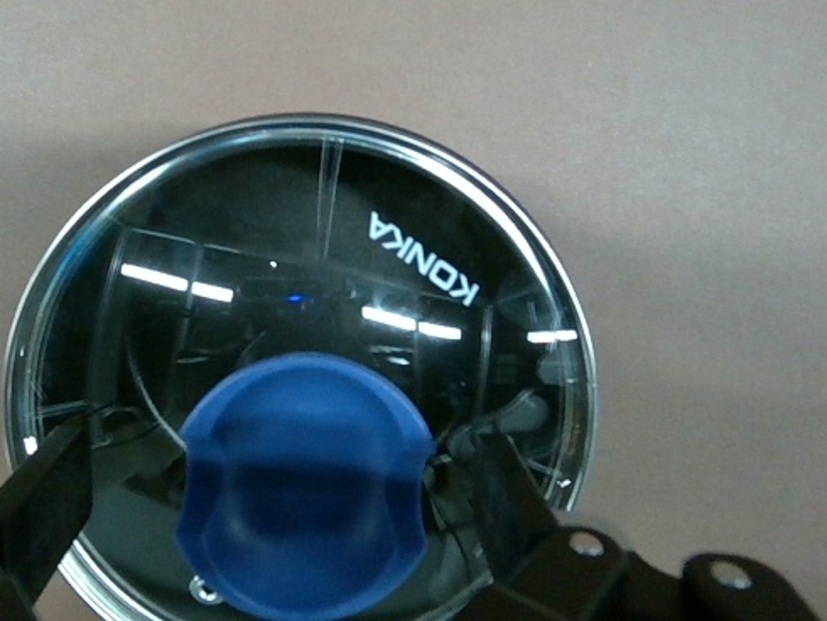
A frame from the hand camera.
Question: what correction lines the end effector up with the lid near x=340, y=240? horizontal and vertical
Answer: right 15 mm / up 55 mm

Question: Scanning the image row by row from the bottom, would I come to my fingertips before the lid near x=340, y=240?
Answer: yes

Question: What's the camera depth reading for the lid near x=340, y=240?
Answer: approx. 191 mm

